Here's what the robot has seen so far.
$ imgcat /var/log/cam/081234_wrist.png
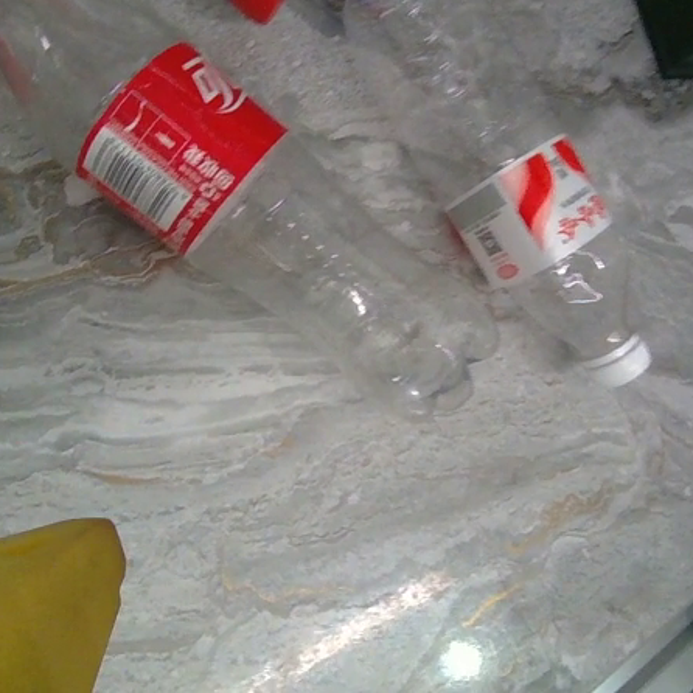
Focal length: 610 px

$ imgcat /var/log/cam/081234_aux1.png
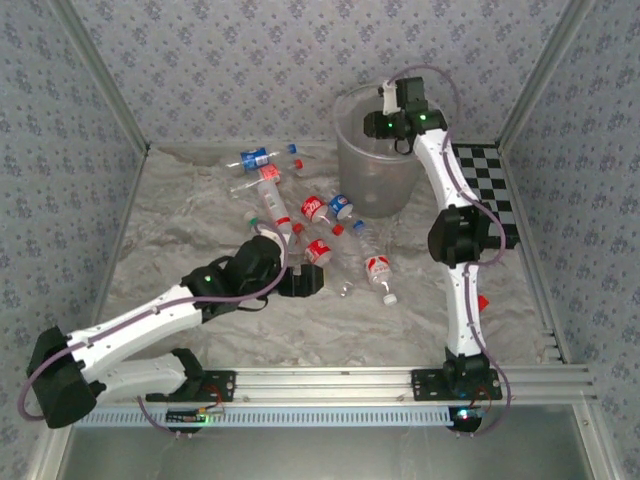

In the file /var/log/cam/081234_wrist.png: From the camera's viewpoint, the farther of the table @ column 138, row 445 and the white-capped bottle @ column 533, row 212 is the white-capped bottle.
